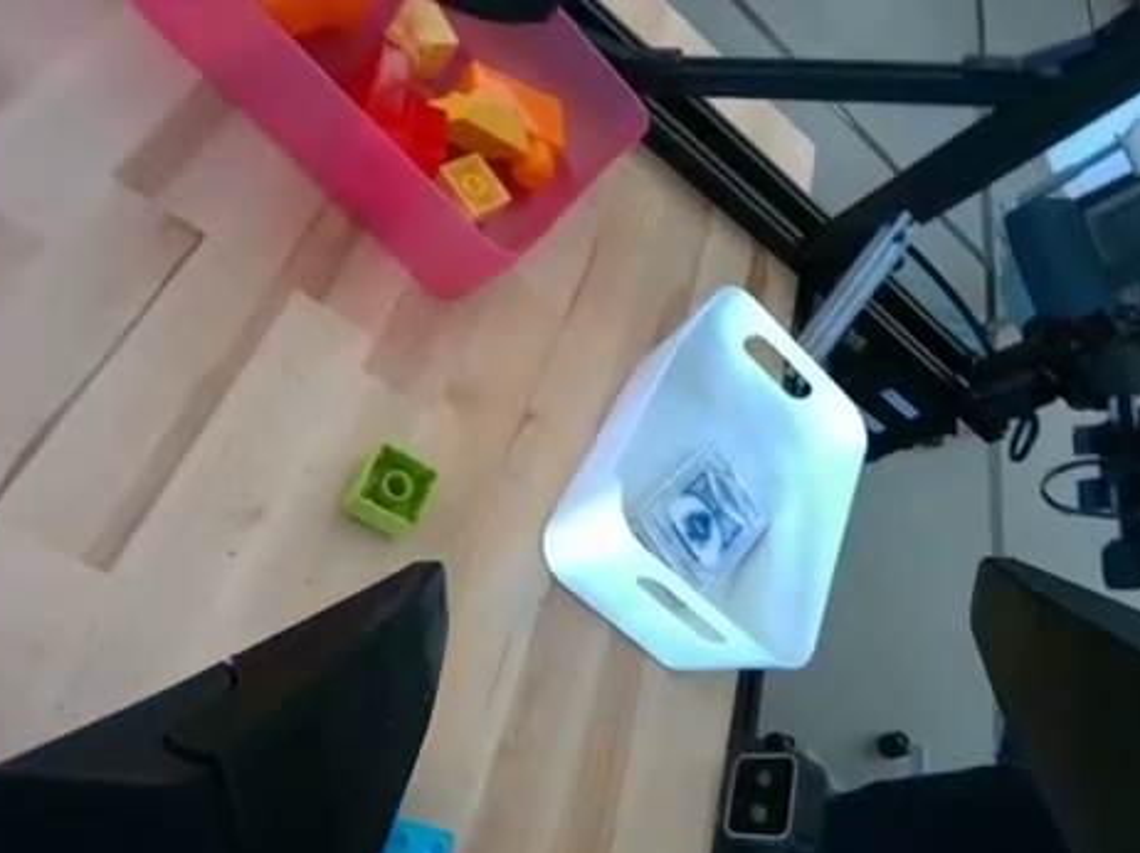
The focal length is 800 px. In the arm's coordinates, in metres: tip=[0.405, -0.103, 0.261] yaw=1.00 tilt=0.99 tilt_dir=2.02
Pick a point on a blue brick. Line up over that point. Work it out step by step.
Blue brick: pixel (420, 846)
Where the gripper would land: (224, 744)
Error right in the image ≈ 0.074 m
Error up in the image ≈ -0.036 m
Image right, in the arm's axes = (cos(yaw), sin(yaw)) = (cos(1.00), sin(1.00)) = (0.540, 0.841)
Image up, in the arm's axes = (-sin(yaw), cos(yaw)) = (-0.841, 0.540)
Move = error right × image right + error up × image up = 0.074 × (0.540, 0.841) + (-0.036) × (-0.841, 0.540) = (0.070, 0.043) m
Goal = tip + move = (0.405, -0.103) + (0.070, 0.043) = (0.475, -0.060) m
Distance to move = √(0.070² + 0.043²) = 0.082 m
Lined up before the move (within 0.02 m)? 0.082 ≥ 0.02, so no
